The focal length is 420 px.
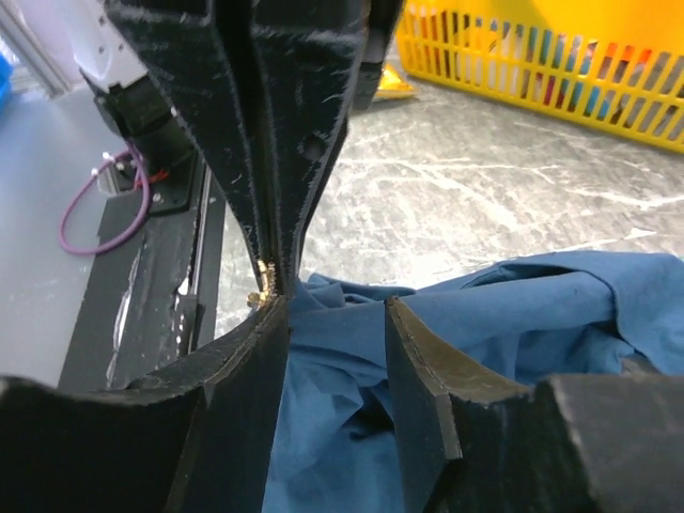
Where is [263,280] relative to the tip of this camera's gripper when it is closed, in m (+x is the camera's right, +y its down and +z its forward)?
(-0.028, -0.008, 0.012)

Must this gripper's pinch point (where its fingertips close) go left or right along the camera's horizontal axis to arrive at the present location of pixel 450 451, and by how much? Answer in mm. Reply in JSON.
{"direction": "right", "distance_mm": 19}

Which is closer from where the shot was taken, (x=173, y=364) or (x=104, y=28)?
(x=173, y=364)

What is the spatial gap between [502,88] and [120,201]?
1.639 ft

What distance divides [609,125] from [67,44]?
82.5 centimetres

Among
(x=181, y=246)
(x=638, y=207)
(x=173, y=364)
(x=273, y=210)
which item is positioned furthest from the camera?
(x=181, y=246)

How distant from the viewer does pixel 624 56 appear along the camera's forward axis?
396 millimetres

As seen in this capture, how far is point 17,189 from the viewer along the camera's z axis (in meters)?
0.584

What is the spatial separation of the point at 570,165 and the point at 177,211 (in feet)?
1.492

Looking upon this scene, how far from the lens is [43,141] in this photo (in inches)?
25.49

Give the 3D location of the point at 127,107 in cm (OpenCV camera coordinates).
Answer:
(-23.9, -15.8, 44.9)

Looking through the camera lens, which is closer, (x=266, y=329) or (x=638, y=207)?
(x=266, y=329)

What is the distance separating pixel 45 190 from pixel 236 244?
1.054ft

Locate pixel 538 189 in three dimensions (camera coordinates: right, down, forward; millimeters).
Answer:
(201, -69, 446)

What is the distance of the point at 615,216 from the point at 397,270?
0.731ft

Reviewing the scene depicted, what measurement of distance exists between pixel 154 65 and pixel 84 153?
24.96 inches

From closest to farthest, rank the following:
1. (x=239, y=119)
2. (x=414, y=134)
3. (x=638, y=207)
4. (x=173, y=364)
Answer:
(x=173, y=364), (x=239, y=119), (x=638, y=207), (x=414, y=134)

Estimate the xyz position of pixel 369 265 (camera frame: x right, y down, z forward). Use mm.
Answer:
(19, 11, 421)

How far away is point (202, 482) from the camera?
0.070 meters

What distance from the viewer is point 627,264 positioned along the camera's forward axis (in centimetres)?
34.2

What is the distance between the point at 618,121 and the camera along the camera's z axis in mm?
450

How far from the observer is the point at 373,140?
533mm

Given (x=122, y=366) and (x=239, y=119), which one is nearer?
(x=239, y=119)

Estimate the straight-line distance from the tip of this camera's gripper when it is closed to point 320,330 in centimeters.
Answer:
4.8

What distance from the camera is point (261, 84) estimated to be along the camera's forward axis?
10.8 centimetres

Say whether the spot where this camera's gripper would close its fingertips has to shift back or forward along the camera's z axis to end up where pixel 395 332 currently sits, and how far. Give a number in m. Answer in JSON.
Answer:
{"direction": "back", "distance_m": 0.038}

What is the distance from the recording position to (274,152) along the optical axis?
0.388ft
